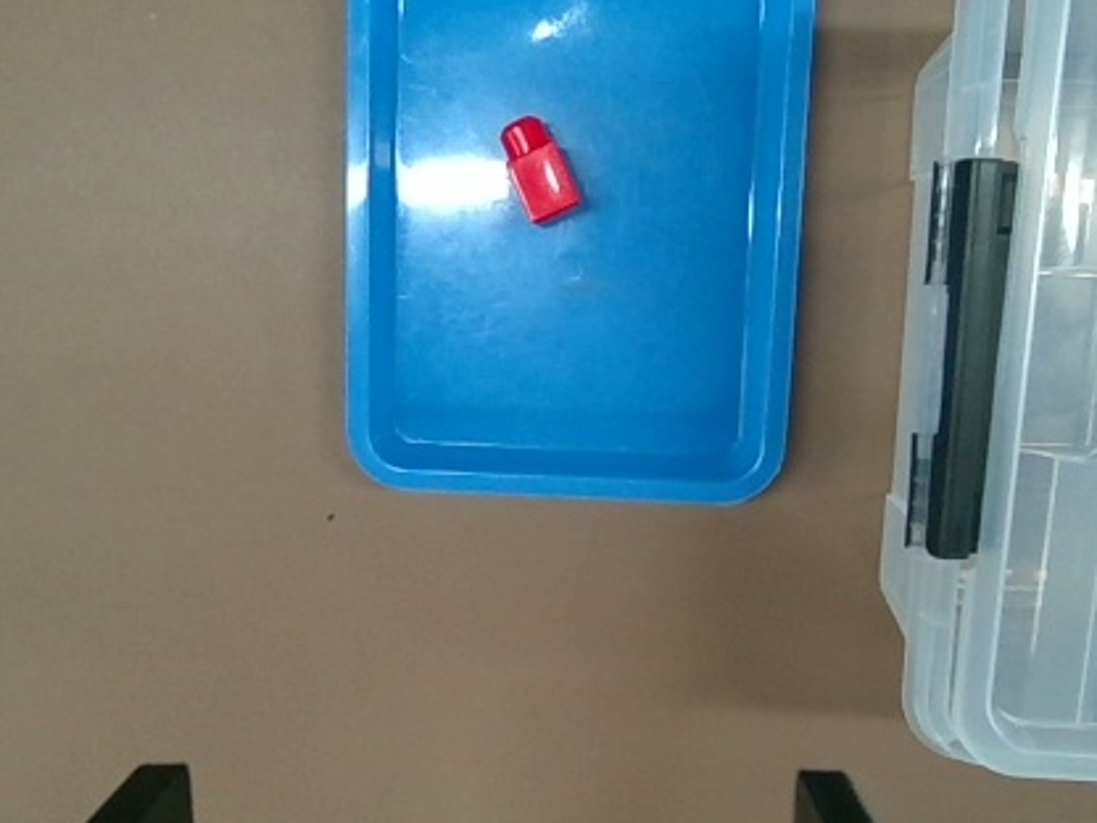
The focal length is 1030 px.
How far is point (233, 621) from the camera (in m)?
0.672
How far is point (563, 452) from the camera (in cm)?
63.9
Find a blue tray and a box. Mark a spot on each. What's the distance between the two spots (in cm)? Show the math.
Blue tray: at (576, 473), depth ≈ 62.3 cm
Box: at (1077, 697), depth ≈ 49.6 cm
Gap across the image ≈ 26.4 cm
Depth gap = 62.3 - 49.6 = 12.7 cm
Straight-line distance = √(gap across the image² + depth gap²) = √(26.4² + 12.7²) = 29.3 cm
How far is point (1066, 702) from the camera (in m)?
0.496
